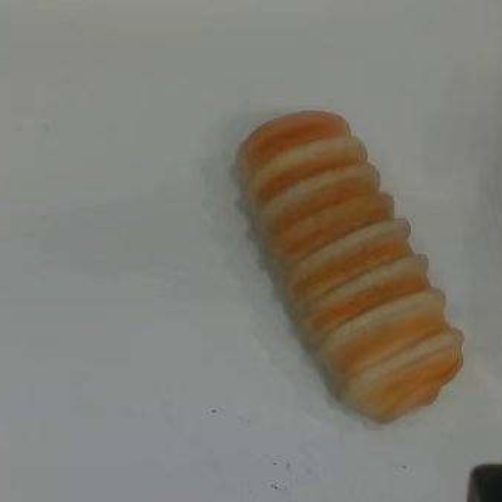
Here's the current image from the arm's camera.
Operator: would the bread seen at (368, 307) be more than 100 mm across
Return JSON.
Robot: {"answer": false}
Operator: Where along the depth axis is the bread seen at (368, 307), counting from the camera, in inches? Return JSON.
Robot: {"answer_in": 13.8}
